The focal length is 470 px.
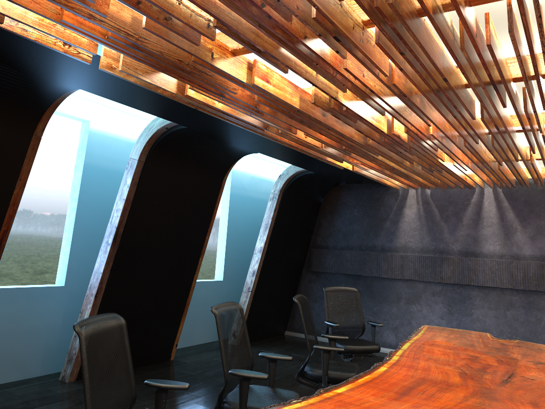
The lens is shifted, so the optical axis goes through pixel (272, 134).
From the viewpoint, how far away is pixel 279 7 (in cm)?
248

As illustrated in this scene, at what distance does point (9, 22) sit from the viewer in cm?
293

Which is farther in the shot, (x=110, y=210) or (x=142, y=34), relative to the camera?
(x=110, y=210)

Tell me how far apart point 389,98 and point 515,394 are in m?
2.31

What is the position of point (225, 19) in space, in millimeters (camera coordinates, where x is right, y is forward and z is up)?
(-266, 2641, 647)

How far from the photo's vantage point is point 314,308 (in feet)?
30.6

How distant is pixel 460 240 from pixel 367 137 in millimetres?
4300

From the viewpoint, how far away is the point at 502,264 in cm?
771

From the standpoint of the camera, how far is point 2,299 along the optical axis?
17.8 ft

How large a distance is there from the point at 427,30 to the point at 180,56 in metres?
1.67

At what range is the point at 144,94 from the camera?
4430mm

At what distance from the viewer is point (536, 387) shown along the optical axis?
3.43m

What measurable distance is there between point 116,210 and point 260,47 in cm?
370

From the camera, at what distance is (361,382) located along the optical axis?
10.7 ft

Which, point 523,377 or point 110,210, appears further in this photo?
point 110,210

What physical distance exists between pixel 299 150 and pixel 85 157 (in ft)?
9.84

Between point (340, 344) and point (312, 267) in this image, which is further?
point (312, 267)

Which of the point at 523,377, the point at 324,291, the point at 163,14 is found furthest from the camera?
the point at 324,291

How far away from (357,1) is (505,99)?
6.72ft

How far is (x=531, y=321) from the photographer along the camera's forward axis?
7329mm

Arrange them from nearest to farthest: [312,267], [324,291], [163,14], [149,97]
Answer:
[163,14] → [149,97] → [324,291] → [312,267]

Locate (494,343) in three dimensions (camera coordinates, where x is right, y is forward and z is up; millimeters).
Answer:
(2476, 5200, -2325)

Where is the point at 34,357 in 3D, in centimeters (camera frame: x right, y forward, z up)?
(-289, 568, -271)
